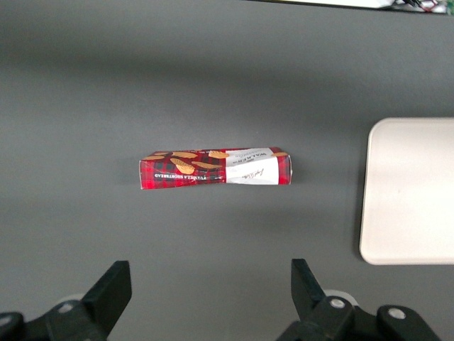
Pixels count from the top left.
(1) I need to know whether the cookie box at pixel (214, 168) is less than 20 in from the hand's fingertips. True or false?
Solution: true
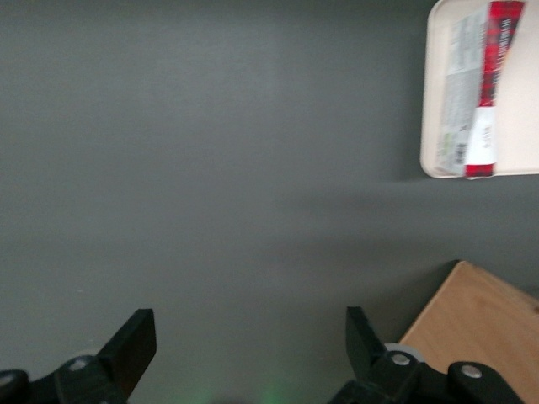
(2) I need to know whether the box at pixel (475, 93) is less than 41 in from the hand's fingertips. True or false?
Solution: true
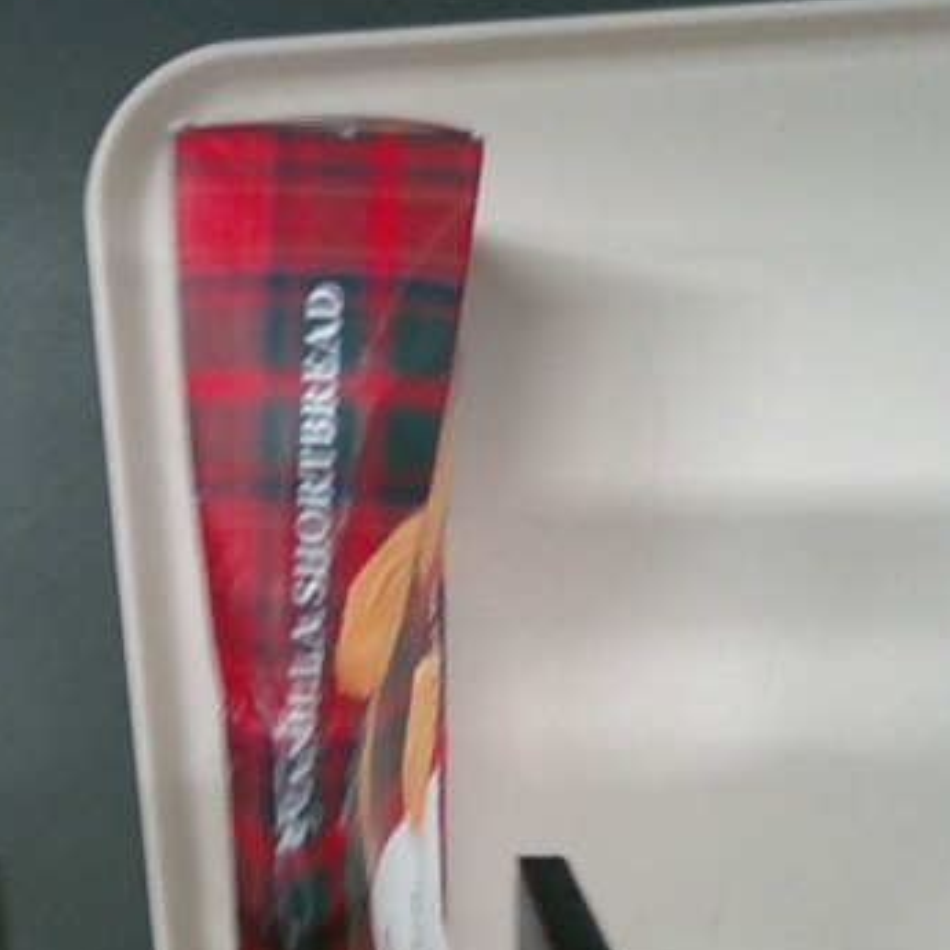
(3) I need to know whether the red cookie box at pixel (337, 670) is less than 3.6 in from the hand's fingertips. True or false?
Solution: true
